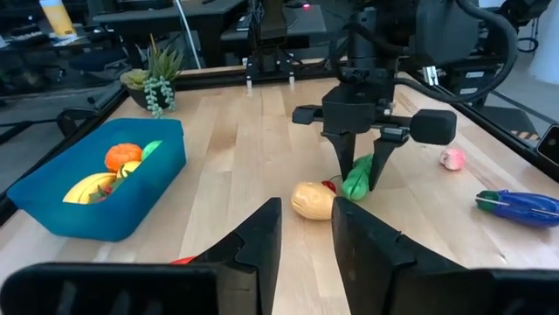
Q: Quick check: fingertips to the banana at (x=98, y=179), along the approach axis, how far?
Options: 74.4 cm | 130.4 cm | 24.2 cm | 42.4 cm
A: 24.2 cm
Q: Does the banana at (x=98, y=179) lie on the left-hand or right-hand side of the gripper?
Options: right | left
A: left
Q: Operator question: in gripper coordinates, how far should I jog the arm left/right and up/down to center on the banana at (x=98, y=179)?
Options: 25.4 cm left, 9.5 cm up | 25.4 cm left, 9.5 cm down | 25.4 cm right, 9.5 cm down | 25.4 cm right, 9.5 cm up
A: 25.4 cm left, 9.5 cm down
